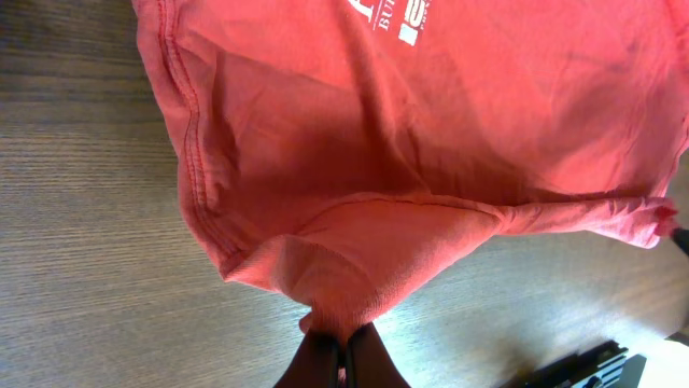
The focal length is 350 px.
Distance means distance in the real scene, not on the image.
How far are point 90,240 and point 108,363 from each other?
77 millimetres

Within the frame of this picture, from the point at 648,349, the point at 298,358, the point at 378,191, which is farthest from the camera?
the point at 648,349

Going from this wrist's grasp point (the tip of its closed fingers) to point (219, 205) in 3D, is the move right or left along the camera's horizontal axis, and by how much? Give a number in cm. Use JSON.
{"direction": "left", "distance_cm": 7.1}

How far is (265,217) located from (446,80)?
16.6 cm

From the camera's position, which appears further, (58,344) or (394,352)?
(394,352)

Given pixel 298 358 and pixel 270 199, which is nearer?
pixel 298 358

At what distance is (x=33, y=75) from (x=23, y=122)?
21 millimetres

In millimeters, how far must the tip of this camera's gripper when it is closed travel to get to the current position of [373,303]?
9

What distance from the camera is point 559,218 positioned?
0.362 meters

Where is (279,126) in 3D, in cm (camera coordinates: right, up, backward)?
(-4.0, 4.1, -21.0)

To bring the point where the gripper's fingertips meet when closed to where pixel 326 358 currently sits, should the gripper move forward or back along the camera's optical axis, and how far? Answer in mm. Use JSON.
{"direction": "back", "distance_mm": 31}

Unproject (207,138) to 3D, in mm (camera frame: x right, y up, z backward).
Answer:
(-75, 30, -187)

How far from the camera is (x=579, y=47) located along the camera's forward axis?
331 mm

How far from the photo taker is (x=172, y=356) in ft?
0.716

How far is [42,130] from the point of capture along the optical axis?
0.160 m

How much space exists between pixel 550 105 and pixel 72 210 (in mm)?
378

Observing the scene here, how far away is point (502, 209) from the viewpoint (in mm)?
323

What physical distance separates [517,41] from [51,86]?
1.034 ft

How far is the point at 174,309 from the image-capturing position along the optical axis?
0.693ft

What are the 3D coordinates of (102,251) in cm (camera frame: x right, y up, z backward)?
(-13.0, -3.0, -18.5)

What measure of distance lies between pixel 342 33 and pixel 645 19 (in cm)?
36.8

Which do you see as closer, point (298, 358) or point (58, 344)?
point (298, 358)

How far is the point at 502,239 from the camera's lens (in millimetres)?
353

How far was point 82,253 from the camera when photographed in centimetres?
18.0

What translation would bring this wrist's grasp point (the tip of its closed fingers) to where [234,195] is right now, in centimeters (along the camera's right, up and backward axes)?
(-6.4, 3.3, -10.9)

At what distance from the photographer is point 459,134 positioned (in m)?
0.281

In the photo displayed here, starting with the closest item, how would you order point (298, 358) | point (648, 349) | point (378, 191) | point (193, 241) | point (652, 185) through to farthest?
point (298, 358) < point (193, 241) < point (378, 191) < point (652, 185) < point (648, 349)
